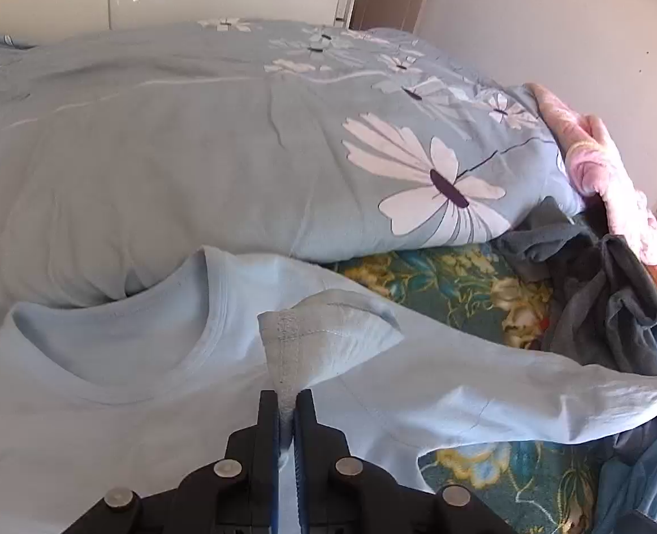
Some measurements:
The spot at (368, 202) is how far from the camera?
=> Roughly 11.4 in
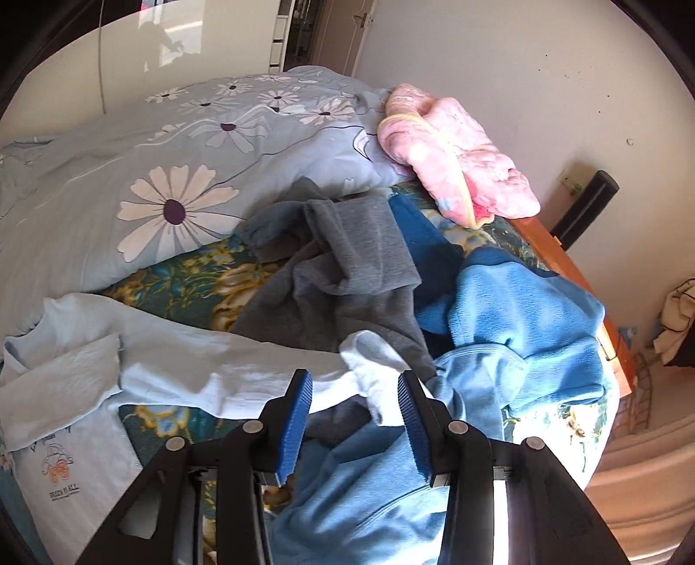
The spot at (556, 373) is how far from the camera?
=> Roughly 10.2 in
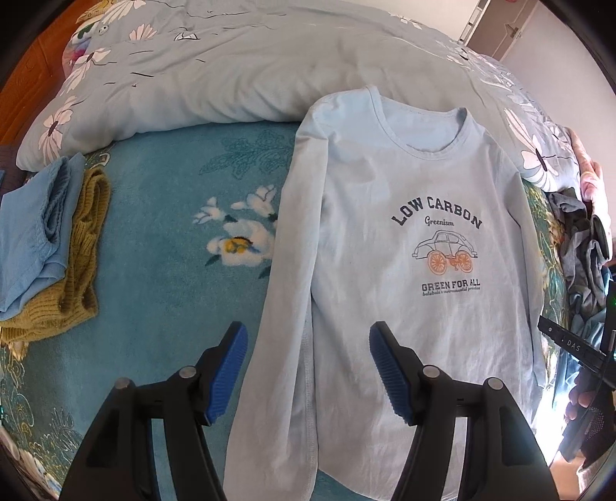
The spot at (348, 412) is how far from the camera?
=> Roughly 6.8 in
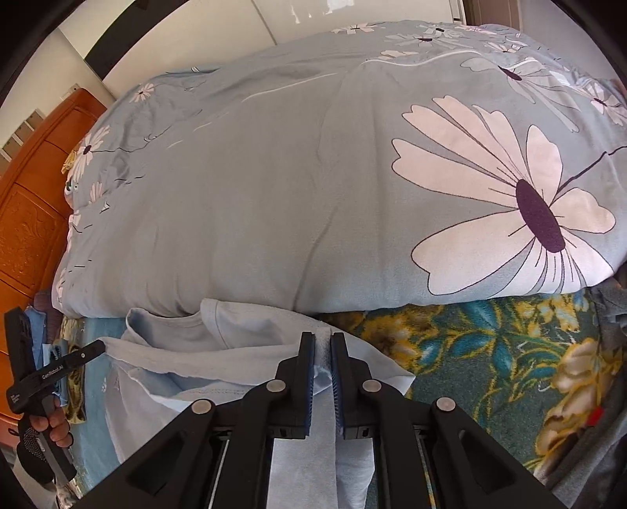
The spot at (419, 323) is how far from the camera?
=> Roughly 6.2 in
